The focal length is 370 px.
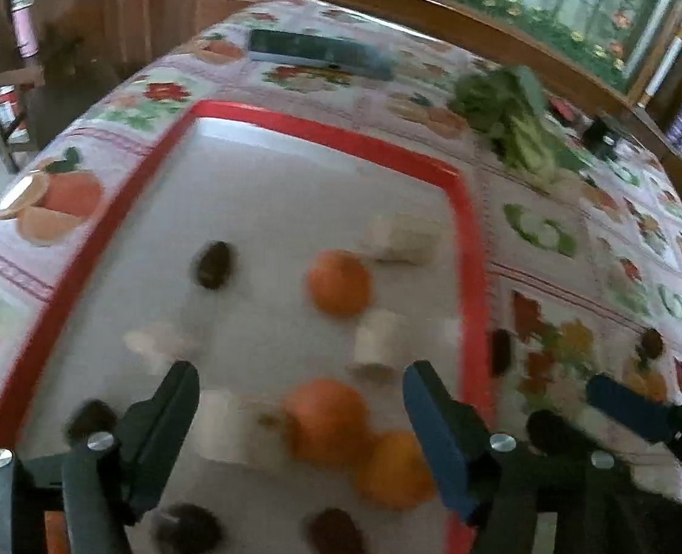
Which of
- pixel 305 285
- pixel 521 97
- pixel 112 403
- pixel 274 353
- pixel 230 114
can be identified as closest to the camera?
pixel 112 403

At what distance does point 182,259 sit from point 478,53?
4.021ft

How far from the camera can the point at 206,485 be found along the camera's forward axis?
131 millimetres

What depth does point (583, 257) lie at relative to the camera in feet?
0.945

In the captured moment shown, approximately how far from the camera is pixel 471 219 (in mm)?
224

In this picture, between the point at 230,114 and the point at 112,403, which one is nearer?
the point at 112,403

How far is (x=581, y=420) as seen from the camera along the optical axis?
198 millimetres

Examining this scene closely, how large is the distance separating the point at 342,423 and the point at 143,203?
0.540ft

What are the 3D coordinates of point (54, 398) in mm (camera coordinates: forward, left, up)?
(127, 130, -58)

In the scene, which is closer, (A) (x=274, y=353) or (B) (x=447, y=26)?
(A) (x=274, y=353)

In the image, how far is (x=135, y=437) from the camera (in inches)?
2.74

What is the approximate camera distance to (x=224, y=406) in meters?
0.123

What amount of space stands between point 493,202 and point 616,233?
0.634ft

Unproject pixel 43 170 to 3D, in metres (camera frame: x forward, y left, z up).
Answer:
(0.185, 0.199, 0.073)

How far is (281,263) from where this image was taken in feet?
0.663

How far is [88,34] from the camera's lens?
873 mm

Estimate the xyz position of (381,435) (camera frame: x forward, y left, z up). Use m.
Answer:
(0.147, -0.018, -0.067)

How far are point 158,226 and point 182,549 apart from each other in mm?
168

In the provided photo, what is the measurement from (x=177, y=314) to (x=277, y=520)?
108mm

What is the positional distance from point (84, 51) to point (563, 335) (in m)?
1.533

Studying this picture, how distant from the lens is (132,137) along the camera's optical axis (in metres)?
0.224

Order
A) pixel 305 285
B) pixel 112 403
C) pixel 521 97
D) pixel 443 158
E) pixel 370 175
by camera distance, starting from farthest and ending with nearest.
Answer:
1. pixel 521 97
2. pixel 443 158
3. pixel 370 175
4. pixel 305 285
5. pixel 112 403

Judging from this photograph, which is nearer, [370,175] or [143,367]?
[143,367]
